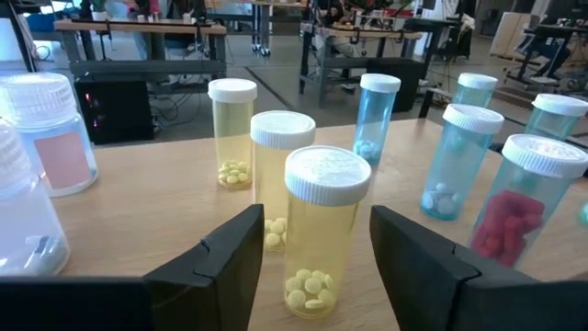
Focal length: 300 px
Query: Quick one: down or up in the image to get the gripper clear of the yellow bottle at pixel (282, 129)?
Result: down
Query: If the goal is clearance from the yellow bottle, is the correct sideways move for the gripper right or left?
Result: right
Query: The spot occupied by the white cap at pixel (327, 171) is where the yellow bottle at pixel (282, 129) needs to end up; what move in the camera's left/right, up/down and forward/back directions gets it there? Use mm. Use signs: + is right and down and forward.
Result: (+15, +16, -27)
